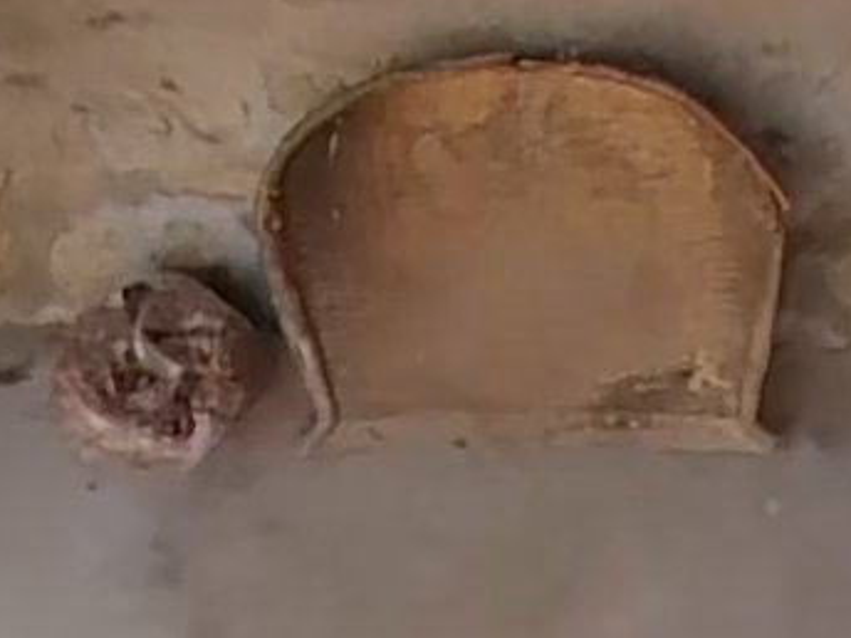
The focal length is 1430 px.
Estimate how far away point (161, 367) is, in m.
1.669
